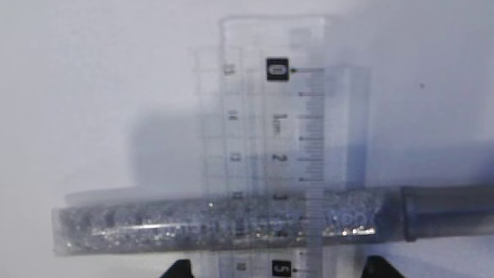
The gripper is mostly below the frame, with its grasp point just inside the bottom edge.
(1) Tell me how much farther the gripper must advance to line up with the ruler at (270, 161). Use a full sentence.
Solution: Measured along the approach axis, the fingertips are short of the ruler at (270, 161) by 0.006 metres.
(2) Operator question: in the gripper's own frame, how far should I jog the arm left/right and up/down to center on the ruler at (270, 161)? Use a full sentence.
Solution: Aligning the claw with the ruler at (270, 161) in gripper coordinates takes 0.001 metres to the left and 0.030 metres up.
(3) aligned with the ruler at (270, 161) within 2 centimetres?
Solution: No.
